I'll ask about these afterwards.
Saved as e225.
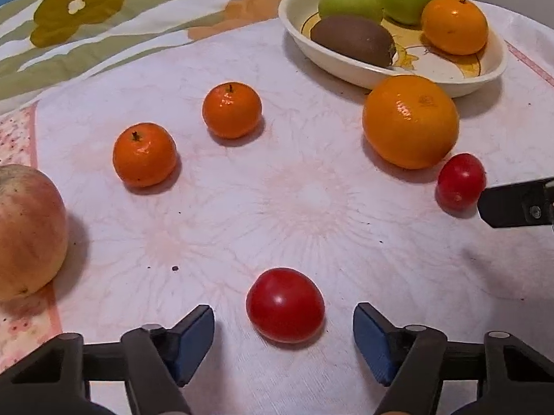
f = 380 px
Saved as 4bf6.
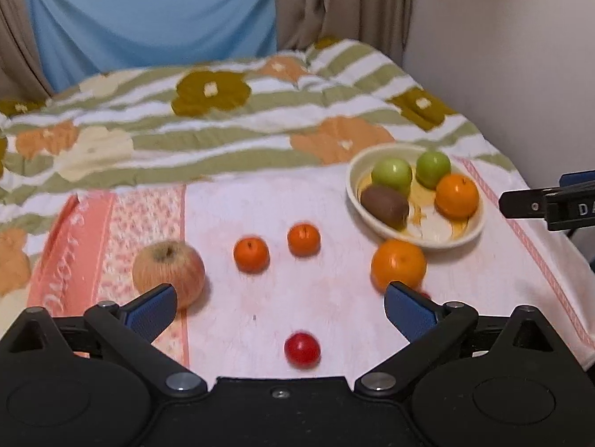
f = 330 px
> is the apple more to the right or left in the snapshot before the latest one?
Left
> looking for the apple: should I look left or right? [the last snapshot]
Right
